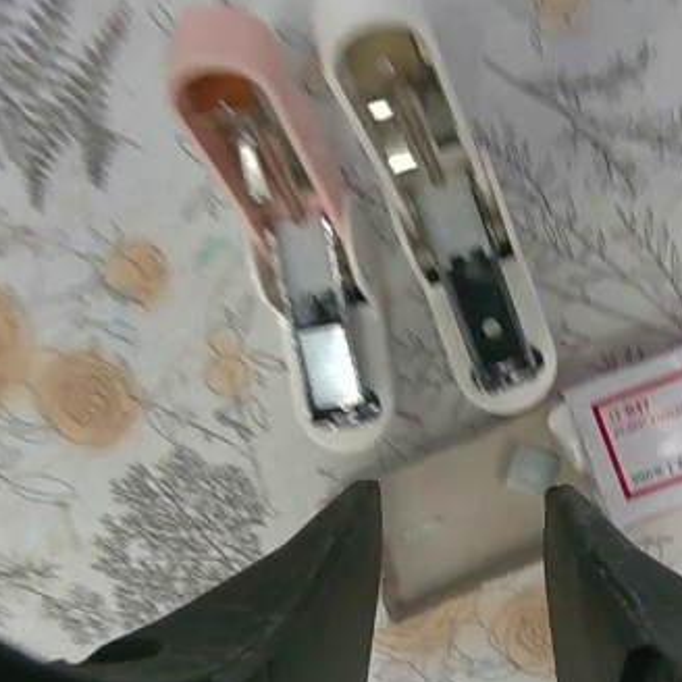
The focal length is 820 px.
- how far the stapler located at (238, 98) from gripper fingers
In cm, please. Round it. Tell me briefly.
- The separation between the fingertips and the stapler located at (238, 98) measures 9 cm.
